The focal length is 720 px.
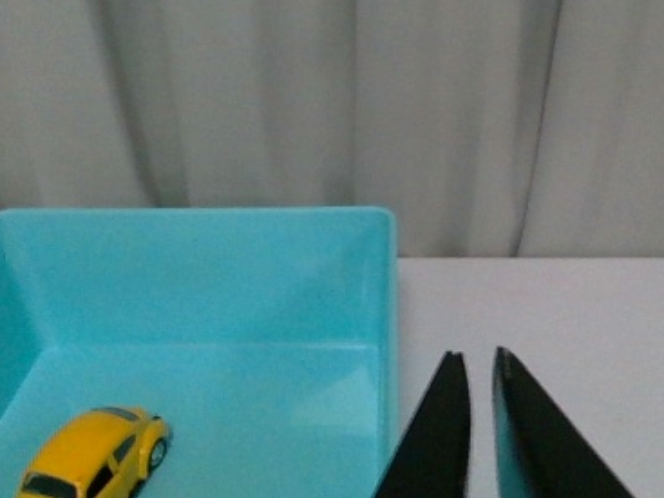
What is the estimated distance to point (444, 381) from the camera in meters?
0.090

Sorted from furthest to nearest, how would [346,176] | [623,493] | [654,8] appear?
[346,176] → [654,8] → [623,493]

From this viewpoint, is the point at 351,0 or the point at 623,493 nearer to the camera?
the point at 623,493

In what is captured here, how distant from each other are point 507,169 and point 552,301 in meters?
0.103

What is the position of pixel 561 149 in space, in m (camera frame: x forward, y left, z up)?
(0.495, -0.162, 0.070)

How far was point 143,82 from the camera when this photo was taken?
491 mm

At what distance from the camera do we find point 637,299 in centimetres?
51.9

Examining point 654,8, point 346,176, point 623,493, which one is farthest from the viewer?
point 346,176

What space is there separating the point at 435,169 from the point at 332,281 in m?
0.121

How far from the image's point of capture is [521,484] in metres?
0.080

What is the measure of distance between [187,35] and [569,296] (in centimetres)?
32.3

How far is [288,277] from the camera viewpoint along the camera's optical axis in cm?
45.7

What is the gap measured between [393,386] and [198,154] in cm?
26.2

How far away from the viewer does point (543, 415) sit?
8.3 centimetres

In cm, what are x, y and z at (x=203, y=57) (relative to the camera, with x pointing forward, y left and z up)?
(45.9, 8.1, 12.2)

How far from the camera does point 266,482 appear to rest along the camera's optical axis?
1.300 feet

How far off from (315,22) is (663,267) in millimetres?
329

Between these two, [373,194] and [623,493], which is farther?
[373,194]

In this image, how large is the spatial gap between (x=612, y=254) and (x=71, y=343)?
40.4 cm

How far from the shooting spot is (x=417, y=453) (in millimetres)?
77

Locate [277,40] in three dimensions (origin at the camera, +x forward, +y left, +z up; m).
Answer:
(0.454, 0.034, 0.132)

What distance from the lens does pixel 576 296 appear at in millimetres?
526

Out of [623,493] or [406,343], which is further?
[406,343]
